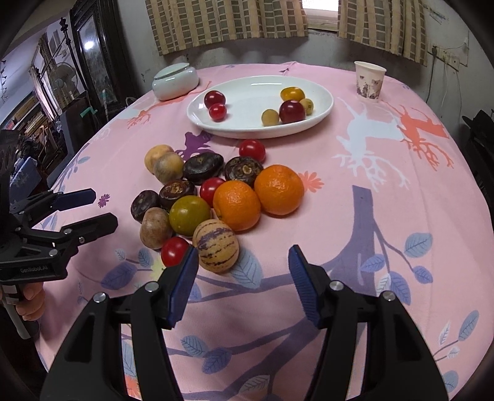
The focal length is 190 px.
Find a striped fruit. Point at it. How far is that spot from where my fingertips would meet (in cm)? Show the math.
Where the fingertips would meet: pixel (246, 253), depth ≈ 12.9 cm
Striped fruit: pixel (216, 245), depth ≈ 13.2 cm
Ahead = object depth − fingertip depth = 13.2 − 12.9 = 0.3 cm
Right of the fingertips ≈ -2.1 cm
Down from the fingertips ≈ -0.5 cm
Straight-line distance = √(ahead² + right² + down²) = √(0.3² + (-2.1)² + (-0.5)²) = 2.2 cm
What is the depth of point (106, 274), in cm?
16.3
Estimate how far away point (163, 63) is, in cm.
101.5
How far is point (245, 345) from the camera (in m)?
0.114
